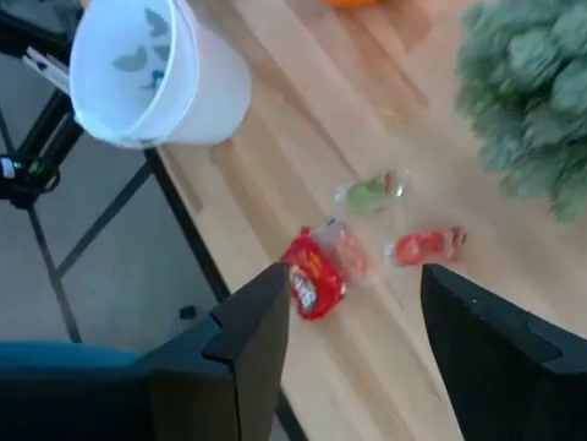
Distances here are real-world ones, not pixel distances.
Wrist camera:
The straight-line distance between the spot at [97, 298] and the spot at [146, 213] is 1.7 feet.
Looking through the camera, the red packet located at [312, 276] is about 1.2 feet away.
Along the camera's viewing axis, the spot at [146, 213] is 6.0 feet out.
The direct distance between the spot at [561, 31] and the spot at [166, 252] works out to 5.7 feet.
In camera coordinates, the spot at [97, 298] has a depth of 6.6 feet.
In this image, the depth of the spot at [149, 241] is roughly 6.0 feet.
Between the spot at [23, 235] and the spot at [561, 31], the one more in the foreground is the spot at [561, 31].
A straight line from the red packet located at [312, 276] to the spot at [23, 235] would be 8.7 feet long.
